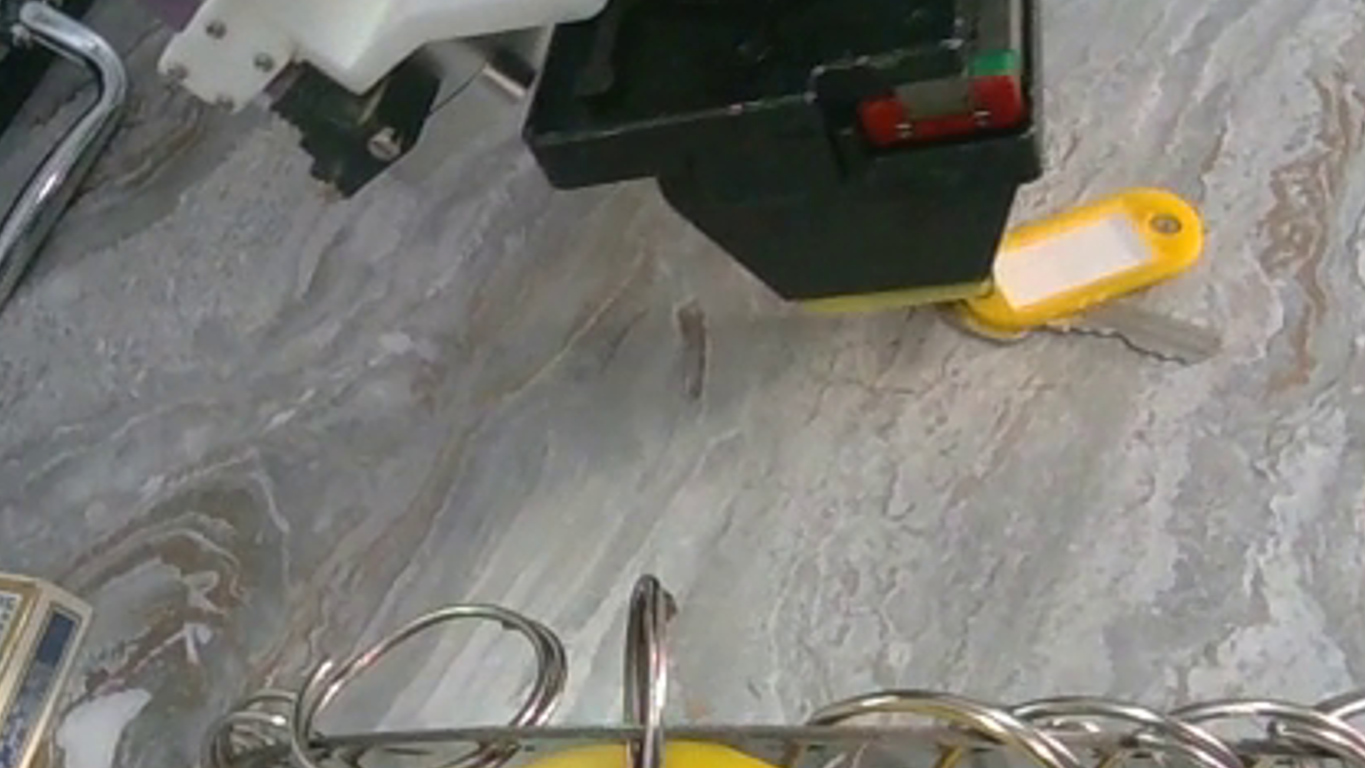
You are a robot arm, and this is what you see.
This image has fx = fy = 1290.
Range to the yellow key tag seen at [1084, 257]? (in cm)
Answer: Around 25.1 centimeters.
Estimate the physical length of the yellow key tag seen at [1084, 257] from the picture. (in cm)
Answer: Best guess, 4.8 centimeters.
